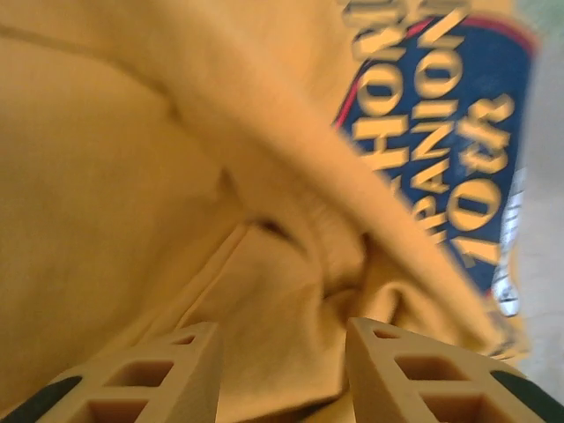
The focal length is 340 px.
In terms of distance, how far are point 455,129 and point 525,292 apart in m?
0.166

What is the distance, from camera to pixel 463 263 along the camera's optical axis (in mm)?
184

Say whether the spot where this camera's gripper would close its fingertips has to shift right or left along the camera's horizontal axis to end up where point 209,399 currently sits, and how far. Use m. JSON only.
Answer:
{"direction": "left", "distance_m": 0.017}

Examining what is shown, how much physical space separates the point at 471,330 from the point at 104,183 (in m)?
0.136

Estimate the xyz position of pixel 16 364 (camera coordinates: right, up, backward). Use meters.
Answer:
(-0.077, -0.046, -0.100)

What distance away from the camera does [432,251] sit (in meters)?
0.111

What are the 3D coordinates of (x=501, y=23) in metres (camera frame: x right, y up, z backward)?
(0.101, 0.084, -0.153)

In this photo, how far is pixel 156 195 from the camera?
4.69 inches

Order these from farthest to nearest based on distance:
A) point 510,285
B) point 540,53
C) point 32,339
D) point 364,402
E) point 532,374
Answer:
1. point 540,53
2. point 532,374
3. point 510,285
4. point 32,339
5. point 364,402

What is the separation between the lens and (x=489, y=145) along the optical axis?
0.558 feet

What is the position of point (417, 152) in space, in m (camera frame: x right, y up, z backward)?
(0.063, 0.025, -0.155)

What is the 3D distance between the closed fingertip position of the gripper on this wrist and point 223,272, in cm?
4.0

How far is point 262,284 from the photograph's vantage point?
0.127 metres

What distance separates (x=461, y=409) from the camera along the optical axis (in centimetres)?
6.0

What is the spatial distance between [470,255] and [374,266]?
8.9cm

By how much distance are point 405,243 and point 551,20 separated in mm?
307

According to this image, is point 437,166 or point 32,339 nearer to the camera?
point 32,339

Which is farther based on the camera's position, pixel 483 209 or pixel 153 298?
pixel 483 209

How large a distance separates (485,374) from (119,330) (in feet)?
0.344

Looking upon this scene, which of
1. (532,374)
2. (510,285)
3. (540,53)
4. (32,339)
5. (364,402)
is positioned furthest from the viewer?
(540,53)

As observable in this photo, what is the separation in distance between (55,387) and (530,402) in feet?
0.266

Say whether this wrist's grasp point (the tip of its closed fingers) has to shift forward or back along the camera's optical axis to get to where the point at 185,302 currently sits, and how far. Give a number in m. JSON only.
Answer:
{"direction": "forward", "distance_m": 0.027}

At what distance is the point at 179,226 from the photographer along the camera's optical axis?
0.123 m

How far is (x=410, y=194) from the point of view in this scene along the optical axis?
0.157 m

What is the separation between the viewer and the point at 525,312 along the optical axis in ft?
0.818

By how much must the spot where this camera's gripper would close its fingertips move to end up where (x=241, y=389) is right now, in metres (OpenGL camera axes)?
(-0.014, -0.028, -0.025)
